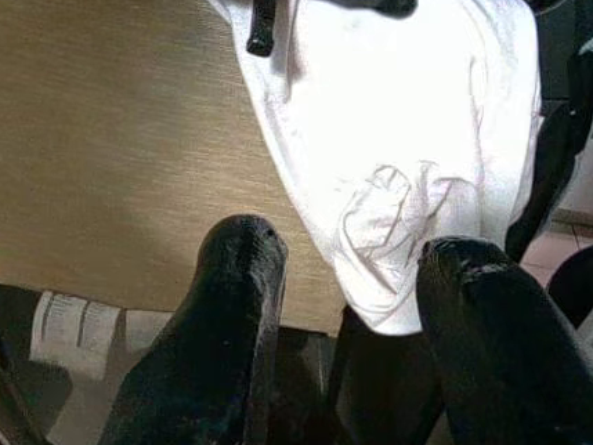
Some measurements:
is the spot at x=208, y=360 closer than 4 inches to the camera
Yes or no?

yes

How far is the spot at x=119, y=330 from me, looking through this camera? Roughly is fine. Write numbers in words.

nineteen inches

Is it the case that the spot at x=337, y=72 lies farther from the camera than the spot at x=109, y=234? Yes or no?

no

I'm trying to figure out if the spot at x=42, y=333 or the spot at x=242, y=283 is closer to the camera. Which?

the spot at x=242, y=283

For the log: distance between the spot at x=335, y=241 and the spot at x=208, y=360? Roughly is fine. Write numbers in words.

twelve inches

